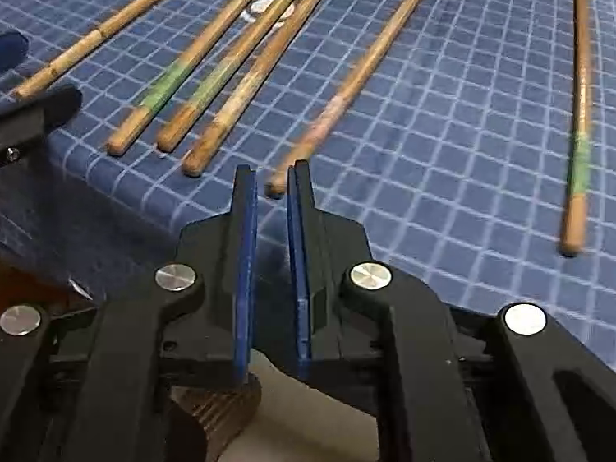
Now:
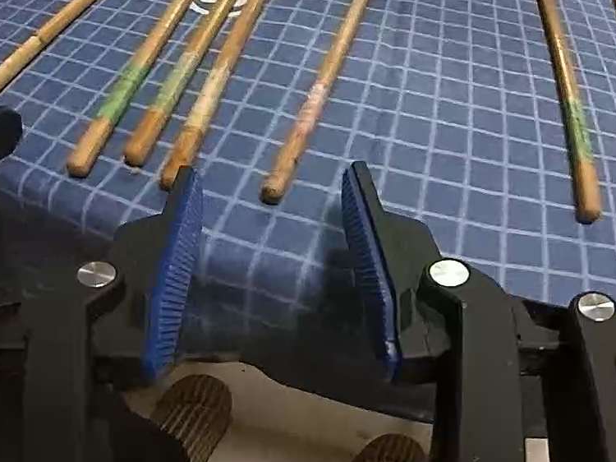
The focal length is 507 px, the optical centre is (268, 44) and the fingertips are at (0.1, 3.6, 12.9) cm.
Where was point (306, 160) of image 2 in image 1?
[313, 163]
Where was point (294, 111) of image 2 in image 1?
[313, 118]
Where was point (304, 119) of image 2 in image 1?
[318, 126]
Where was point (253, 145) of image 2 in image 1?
[270, 144]
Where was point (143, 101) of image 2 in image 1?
[182, 96]
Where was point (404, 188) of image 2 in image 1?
[397, 199]
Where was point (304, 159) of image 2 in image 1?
[312, 162]
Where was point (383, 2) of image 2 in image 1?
[421, 24]
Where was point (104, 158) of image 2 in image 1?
[140, 142]
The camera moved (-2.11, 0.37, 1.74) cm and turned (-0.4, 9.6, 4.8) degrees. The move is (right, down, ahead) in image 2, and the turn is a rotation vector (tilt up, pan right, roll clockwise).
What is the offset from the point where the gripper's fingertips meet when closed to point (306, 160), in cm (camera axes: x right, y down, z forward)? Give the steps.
Match in image 1: (313, 163)
Lens distortion: small
Corrected for the turn = (313, 163) rotated by (0.4, -9.6, -4.8) degrees = (238, 158)
Shift in x = 238 - 306 = -68 px
Pixels from centre = 238 - 268 = -30 px
Depth = (focal length · move right - pixels from centre · move ahead) / shift = (507 · (-2.11) - (-30) · 1.74) / (-68) = (-1069.77 - (-52.2)) / (-68) = -1017.57 / (-68) = 15.0 cm
Right of the camera = (x - centre x) · depth / focal length = (306 - 268) · 15.0 / 507 = 1.1 cm
Down from the camera = (y - centre y) · depth / focal length = (160 - 44) · 15.0 / 507 = 3.4 cm
From the fingertips = (right, down, depth) - fingertips = (1.1, 3.4, 15.0) - (0.1, 3.6, 12.9) = (1.0, -0.2, 2.1) cm
Between the fingers? no
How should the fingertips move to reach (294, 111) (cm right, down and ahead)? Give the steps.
Match in image 1: (313, 118)
Lens distortion: small
Corrected for the turn = (313, 118) rotated by (0.4, -9.6, -4.8) degrees = (234, 114)
Shift in x = 234 - 294 = -60 px
Pixels from centre = 234 - 268 = -34 px
Depth = (focal length · move right - pixels from centre · move ahead) / shift = (507 · (-2.11) - (-34) · 1.74) / (-60) = (-1069.77 - (-59.16)) / (-60) = -1010.61 / (-60) = 16.8 cm
Right of the camera = (x - centre x) · depth / focal length = (294 - 268) · 16.8 / 507 = 0.9 cm
Down from the camera = (y - centre y) · depth / focal length = (111 - 44) · 16.8 / 507 = 2.2 cm
From the fingertips = (right, down, depth) - fingertips = (0.9, 2.2, 16.8) - (0.1, 3.6, 12.9) = (0.8, -1.4, 3.9) cm
Between the fingers? no
